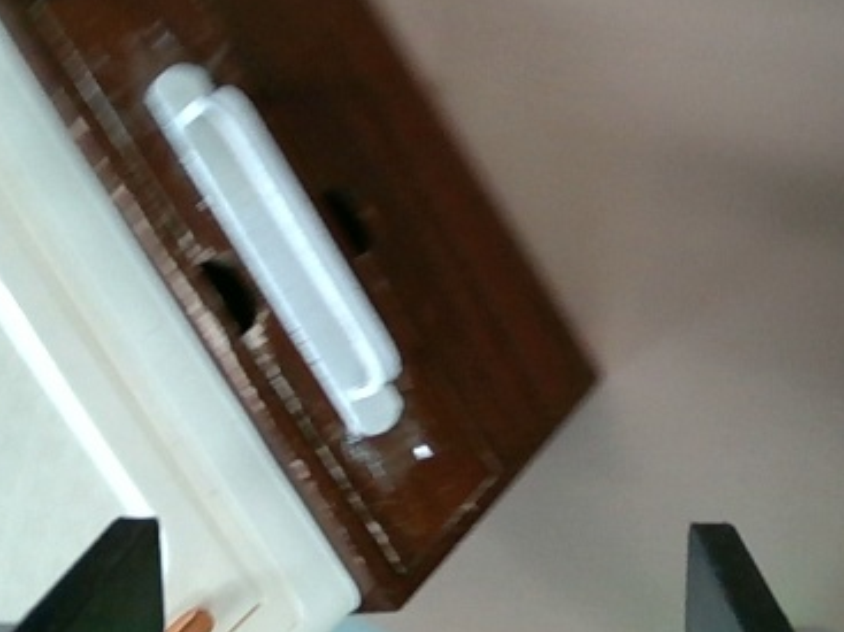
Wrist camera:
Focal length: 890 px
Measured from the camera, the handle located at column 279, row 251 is 17.4 in away.
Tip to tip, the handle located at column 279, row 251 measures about 8.4 in.
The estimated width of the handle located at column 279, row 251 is 1.7 in.
